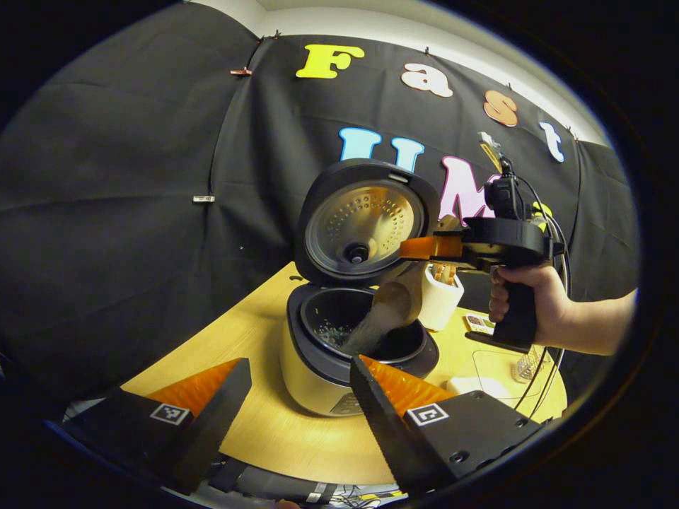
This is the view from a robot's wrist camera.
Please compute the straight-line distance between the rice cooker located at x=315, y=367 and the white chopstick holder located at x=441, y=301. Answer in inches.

19.0 in

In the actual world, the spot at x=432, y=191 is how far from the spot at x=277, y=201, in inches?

27.1 in

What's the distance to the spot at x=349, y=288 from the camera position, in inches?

16.8 in

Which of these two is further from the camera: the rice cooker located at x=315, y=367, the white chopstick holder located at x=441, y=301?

the white chopstick holder

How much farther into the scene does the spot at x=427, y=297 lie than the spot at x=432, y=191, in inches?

11.2 in

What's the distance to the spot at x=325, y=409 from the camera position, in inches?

9.5 in

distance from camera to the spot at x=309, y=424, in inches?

10.2 in

